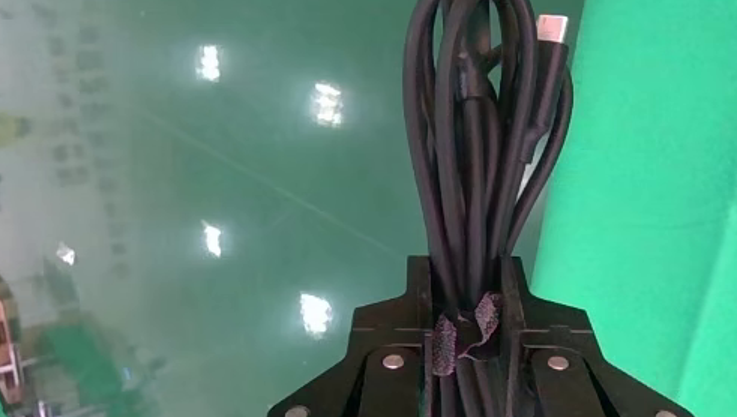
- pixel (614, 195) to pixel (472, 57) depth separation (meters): 0.235
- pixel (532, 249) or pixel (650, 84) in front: pixel (650, 84)
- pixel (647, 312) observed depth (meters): 0.382
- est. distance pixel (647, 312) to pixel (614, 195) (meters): 0.075
